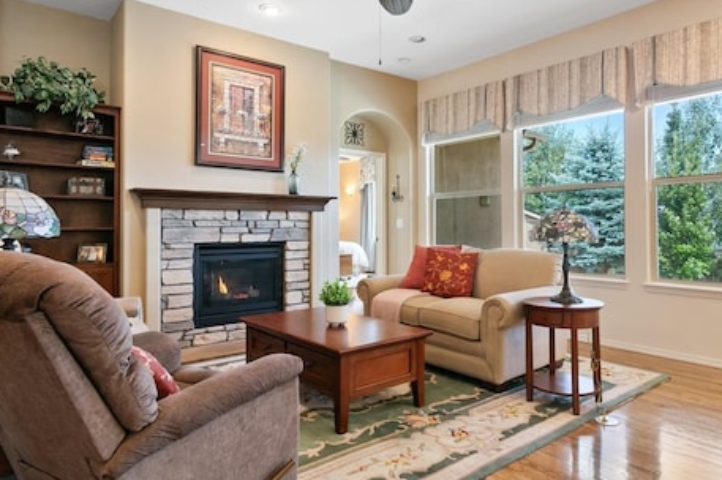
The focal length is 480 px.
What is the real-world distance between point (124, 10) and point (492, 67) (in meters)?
3.63

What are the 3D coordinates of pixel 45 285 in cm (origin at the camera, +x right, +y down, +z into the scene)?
(-72, 10, 116)

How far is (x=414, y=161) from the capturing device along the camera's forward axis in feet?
20.5

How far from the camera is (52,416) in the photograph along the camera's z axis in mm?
1304

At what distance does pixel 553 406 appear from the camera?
2.82 m

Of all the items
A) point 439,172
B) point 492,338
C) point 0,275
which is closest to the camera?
point 0,275

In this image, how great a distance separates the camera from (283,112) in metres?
5.01

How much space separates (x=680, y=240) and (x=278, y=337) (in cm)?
333

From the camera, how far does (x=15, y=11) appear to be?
4.29m

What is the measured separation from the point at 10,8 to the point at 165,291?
8.79ft

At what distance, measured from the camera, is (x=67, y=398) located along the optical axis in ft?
4.05

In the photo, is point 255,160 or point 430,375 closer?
point 430,375

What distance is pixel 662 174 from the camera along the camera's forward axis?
3.95 m

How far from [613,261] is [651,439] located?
229 cm

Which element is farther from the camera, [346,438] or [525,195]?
[525,195]

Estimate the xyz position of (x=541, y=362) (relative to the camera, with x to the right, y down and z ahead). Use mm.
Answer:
(1263, 855, 3269)

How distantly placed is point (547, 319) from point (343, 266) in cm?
539

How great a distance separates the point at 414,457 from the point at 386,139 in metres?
4.95

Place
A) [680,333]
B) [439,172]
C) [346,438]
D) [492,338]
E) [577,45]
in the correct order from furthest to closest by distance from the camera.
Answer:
1. [439,172]
2. [577,45]
3. [680,333]
4. [492,338]
5. [346,438]

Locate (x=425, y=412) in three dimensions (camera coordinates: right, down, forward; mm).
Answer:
(383, 1004, 2771)

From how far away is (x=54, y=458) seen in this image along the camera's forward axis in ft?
4.77

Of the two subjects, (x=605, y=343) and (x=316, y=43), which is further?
(x=316, y=43)

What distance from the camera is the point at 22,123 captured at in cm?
403
